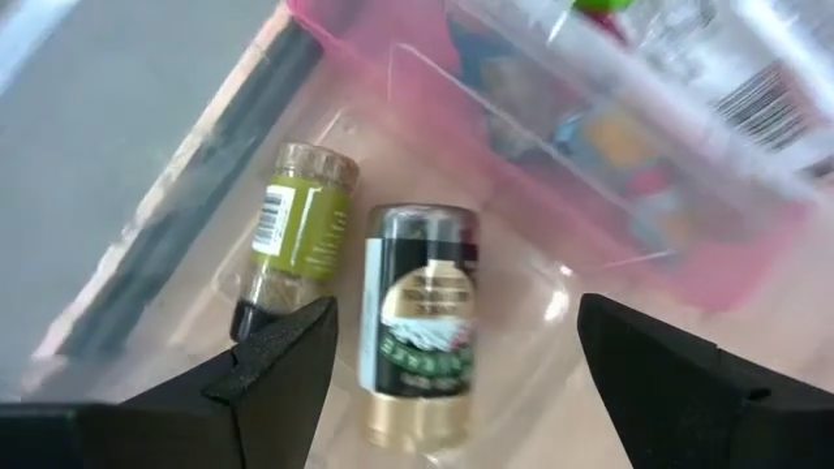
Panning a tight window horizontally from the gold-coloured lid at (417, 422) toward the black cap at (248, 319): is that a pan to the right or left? left
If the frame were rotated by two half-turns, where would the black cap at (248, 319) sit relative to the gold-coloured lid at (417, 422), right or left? left
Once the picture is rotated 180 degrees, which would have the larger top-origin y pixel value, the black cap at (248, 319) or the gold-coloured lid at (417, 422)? the black cap
